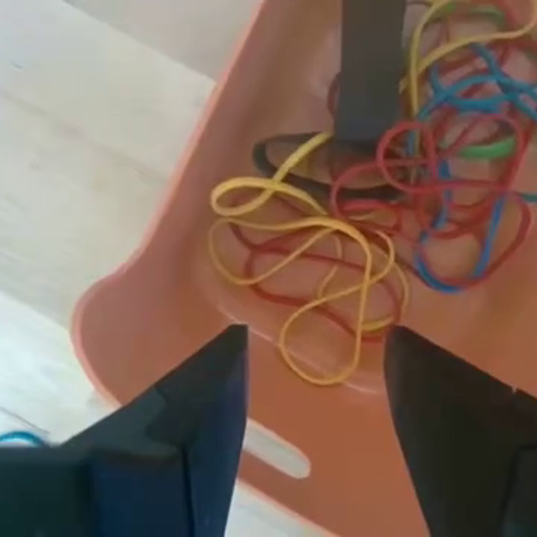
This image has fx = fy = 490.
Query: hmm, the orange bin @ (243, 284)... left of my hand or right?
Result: Left.
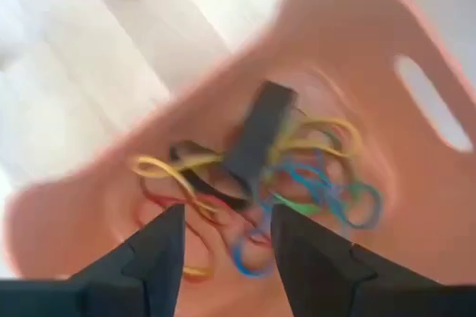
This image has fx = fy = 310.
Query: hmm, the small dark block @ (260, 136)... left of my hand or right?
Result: Right.
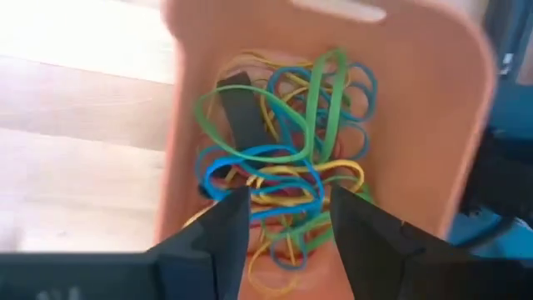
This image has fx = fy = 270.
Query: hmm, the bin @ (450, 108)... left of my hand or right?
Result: Right.
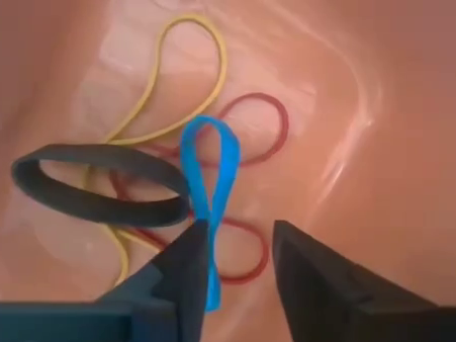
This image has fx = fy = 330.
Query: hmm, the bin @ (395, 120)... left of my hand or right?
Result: Right.
